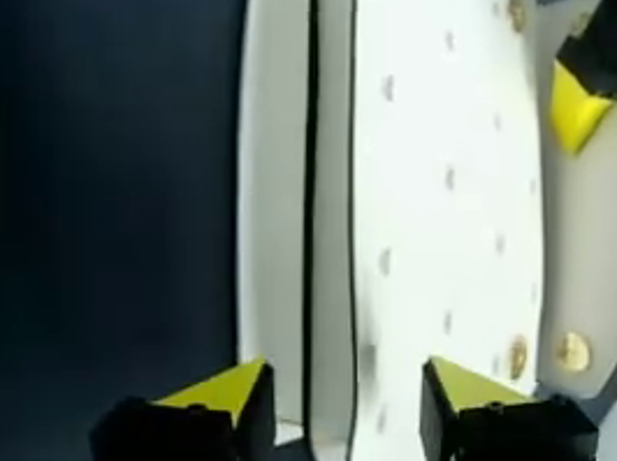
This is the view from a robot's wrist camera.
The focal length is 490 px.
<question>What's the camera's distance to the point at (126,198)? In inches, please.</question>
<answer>Estimated at 5.5 inches.</answer>
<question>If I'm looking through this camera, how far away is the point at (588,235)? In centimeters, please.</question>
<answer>The point at (588,235) sits about 18.9 centimeters away.</answer>
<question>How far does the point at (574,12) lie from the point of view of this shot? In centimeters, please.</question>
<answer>About 19.0 centimeters from the camera.</answer>
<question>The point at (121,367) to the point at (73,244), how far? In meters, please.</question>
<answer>0.040 meters or so.</answer>
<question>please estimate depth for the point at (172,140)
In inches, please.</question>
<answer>The point at (172,140) sits about 5.8 inches away.</answer>
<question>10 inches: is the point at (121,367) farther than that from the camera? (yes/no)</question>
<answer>No</answer>
